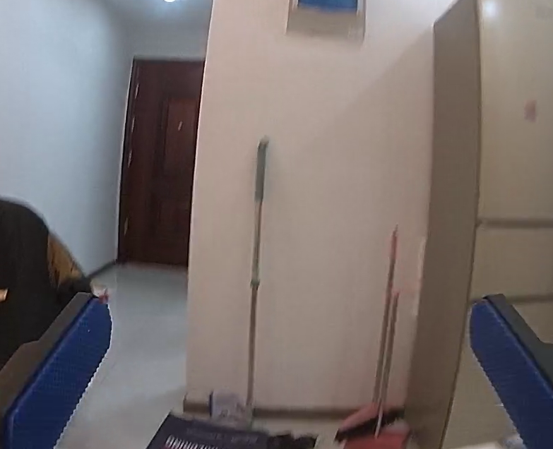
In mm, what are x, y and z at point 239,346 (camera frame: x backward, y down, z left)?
(-1742, 504, 155)

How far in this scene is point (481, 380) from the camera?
128.1cm

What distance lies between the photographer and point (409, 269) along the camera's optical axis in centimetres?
172.1

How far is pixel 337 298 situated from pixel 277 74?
0.934 meters

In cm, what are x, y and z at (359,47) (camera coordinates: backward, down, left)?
(-164.8, -71.8, -33.8)

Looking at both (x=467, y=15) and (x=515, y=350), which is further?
(x=467, y=15)

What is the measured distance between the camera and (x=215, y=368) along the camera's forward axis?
1.753m

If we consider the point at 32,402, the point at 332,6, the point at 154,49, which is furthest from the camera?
the point at 154,49

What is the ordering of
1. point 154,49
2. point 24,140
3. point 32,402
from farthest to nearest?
point 154,49 → point 24,140 → point 32,402

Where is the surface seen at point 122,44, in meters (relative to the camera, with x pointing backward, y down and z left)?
(-3.891, -1.759, 1.566)

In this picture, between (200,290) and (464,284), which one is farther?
(200,290)

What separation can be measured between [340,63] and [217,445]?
62.60 inches

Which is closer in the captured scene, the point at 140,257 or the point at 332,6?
the point at 332,6

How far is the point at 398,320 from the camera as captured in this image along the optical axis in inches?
68.15

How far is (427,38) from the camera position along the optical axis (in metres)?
1.642

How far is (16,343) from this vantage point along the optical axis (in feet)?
3.872

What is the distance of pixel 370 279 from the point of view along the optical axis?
67.89 inches

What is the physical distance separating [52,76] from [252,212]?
1.982 meters

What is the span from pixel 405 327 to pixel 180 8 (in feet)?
10.564

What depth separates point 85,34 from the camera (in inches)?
118.87

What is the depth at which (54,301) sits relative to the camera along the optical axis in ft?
4.193

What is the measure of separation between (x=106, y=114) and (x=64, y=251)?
9.181ft

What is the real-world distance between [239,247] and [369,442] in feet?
3.064
